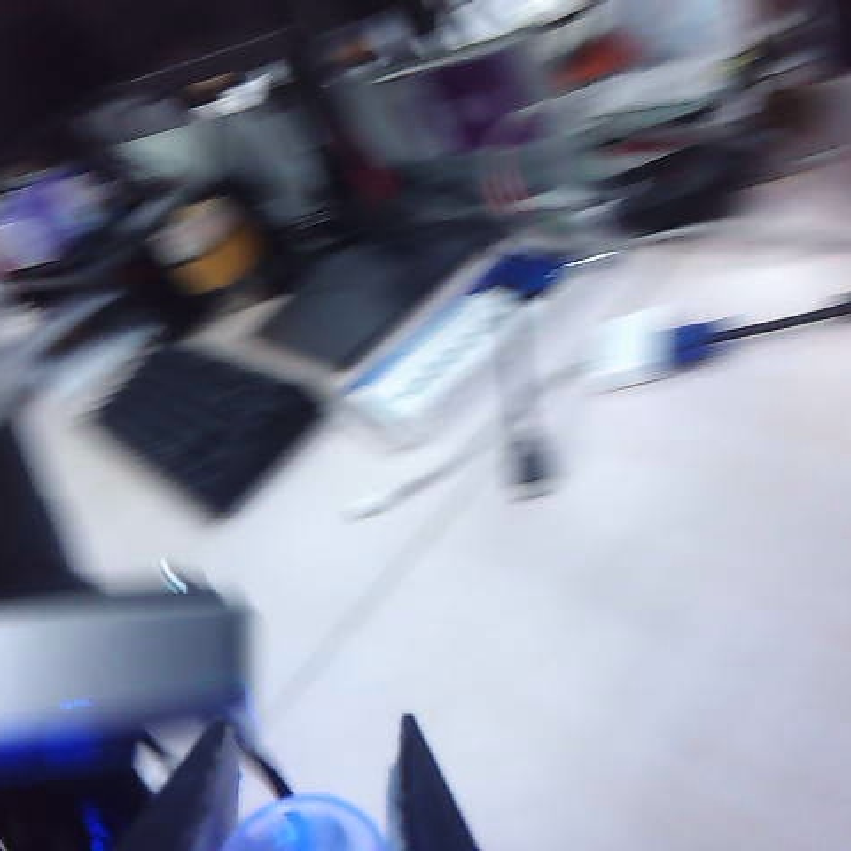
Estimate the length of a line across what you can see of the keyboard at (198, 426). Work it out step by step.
Actual size ≈ 12.1 cm
Edge pixels: (164, 473), (243, 369)
Size in pixels = √((243 - 164)² + (473 - 369)²) = 131 px
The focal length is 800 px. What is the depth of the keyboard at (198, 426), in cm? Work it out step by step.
Depth = focal length · actual size / size in pixels = 800 · 12.1 / 131 = 73.9 cm
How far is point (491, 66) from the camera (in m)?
0.666
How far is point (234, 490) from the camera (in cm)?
65.4
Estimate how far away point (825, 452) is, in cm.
40.8
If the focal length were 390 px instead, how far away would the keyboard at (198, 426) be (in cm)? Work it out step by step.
Depth = focal length · actual size / size in pixels = 390 · 12.1 / 131 = 36.0 cm
